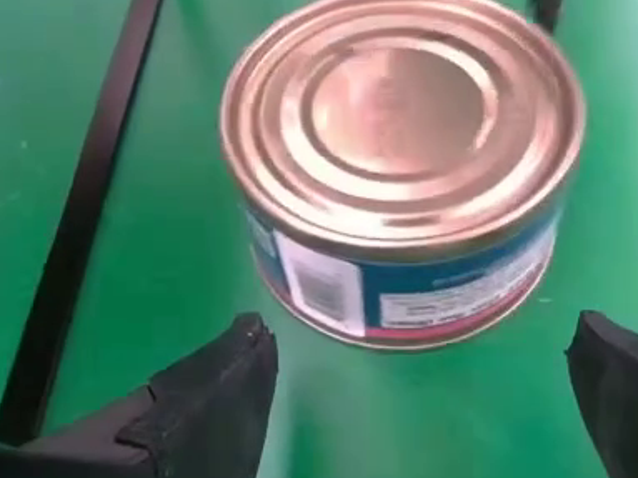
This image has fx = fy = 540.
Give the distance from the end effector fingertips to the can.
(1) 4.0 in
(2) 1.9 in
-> (2) 1.9 in
